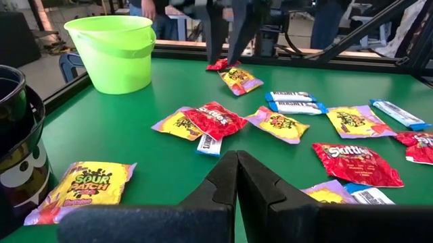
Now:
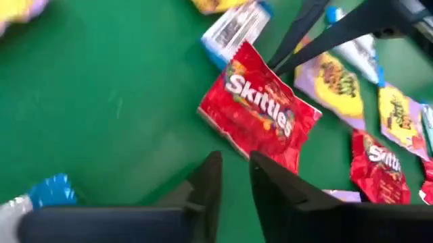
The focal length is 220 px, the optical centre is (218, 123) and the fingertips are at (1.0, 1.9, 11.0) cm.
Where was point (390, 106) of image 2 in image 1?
[338, 119]
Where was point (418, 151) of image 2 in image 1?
[384, 133]
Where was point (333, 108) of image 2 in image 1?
[283, 138]
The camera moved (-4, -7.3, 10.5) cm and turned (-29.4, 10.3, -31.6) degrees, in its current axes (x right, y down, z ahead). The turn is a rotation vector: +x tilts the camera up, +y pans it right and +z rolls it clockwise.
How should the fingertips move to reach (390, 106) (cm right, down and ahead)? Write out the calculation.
Match in image 1: (338, 119)
Lens distortion: small
Corrected for the turn = (338, 119) rotated by (29.4, -10.3, 31.6) degrees = (314, 63)
Disparity in x = 314 - 390 = -76 px
Pixels from centre = 314 - 218 = 96 px
Depth = (focal length * move right - pixels from centre * move ahead) / disparity = (220 * (-4) - 96 * 10.5) / (-76) = (-880 - 1008) / (-76) = -1888 / (-76) = 24.8 cm
Right of the camera ≈ 19.7 cm
Down from the camera ≈ -2.0 cm
From the fingertips = (right, down, depth) - fingertips = (19.7, -2.0, 24.8) - (1.0, 1.9, 11.0) = (18.7, -3.9, 13.8) cm
Between the fingers? no
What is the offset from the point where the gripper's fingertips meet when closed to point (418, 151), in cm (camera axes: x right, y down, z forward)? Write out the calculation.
Match in image 1: (384, 133)
Lens distortion: small
Corrected for the turn = (384, 133) rotated by (29.4, -10.3, 31.6) degrees = (334, 96)
Disparity in x = 334 - 418 = -84 px
Pixels from centre = 334 - 218 = 116 px
Depth = (focal length * move right - pixels from centre * move ahead) / disparity = (220 * (-4) - 116 * 10.5) / (-84) = (-880 - 1218) / (-84) = -2098 / (-84) = 25.0 cm
Right of the camera ≈ 23.1 cm
Down from the camera ≈ 3.3 cm
From the fingertips = (right, down, depth) - fingertips = (23.1, 3.3, 25.0) - (1.0, 1.9, 11.0) = (22.1, 1.4, 14.0) cm
Between the fingers? no
